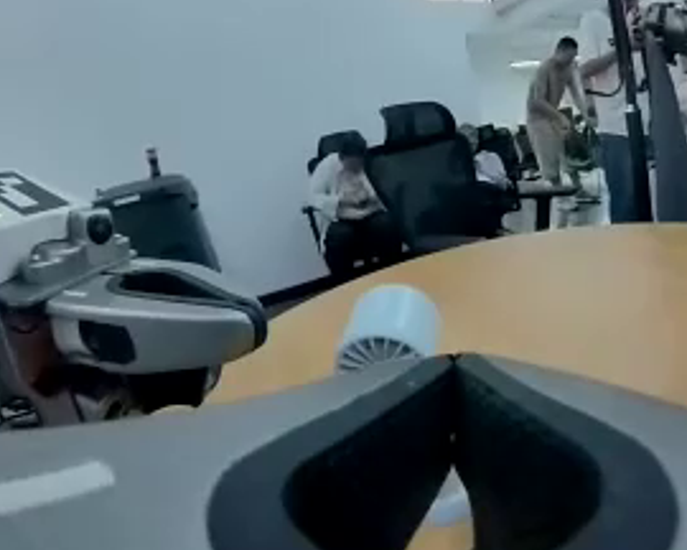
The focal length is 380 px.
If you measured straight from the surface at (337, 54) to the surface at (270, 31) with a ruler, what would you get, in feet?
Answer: 1.6
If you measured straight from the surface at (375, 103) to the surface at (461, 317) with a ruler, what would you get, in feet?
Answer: 8.3
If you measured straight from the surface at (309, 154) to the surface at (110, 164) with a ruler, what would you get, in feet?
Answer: 4.1
